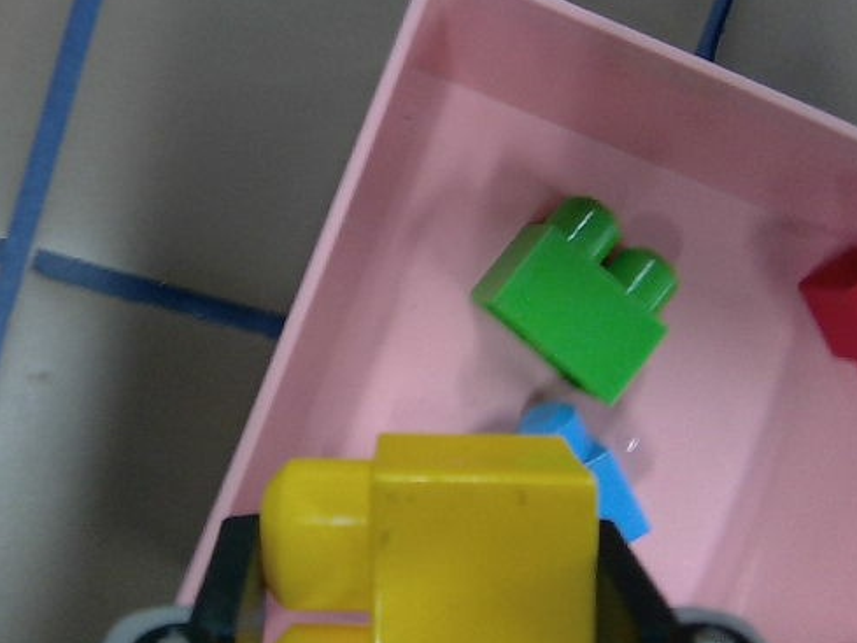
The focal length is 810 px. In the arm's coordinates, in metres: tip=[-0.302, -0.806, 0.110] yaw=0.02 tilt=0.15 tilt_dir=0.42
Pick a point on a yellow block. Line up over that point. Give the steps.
Yellow block: at (453, 561)
Spot straight below the gripper: (428, 549)
Error right in the image ≈ -0.001 m
Error up in the image ≈ 0.007 m
Image right, in the arm's axes = (cos(yaw), sin(yaw)) = (cos(0.02), sin(0.02)) = (1.000, 0.020)
Image up, in the arm's axes = (-sin(yaw), cos(yaw)) = (-0.020, 1.000)
Move = error right · image right + error up · image up = -0.001 · (1.000, 0.020) + 0.007 · (-0.020, 1.000) = (-0.001, 0.007) m
Goal = tip + move = (-0.302, -0.806) + (-0.001, 0.007) = (-0.303, -0.799) m
Length of the move = √((-0.001)² + 0.007²) = 0.007 m
Already lined up (within 0.02 m)? 0.007 < 0.02, so yes
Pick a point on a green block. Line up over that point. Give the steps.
Green block: at (580, 305)
Spot straight below the gripper: (428, 549)
Error right in the image ≈ 0.078 m
Error up in the image ≈ 0.034 m
Image right, in the arm's axes = (cos(yaw), sin(yaw)) = (cos(0.02), sin(0.02)) = (1.000, 0.020)
Image up, in the arm's axes = (-sin(yaw), cos(yaw)) = (-0.020, 1.000)
Move = error right · image right + error up · image up = 0.078 · (1.000, 0.020) + 0.034 · (-0.020, 1.000) = (0.077, 0.036) m
Goal = tip + move = (-0.302, -0.806) + (0.077, 0.036) = (-0.225, -0.770) m
Length of the move = √(0.077² + 0.036²) = 0.085 m
Already lined up (within 0.02 m)? 0.085 ≥ 0.02, so no
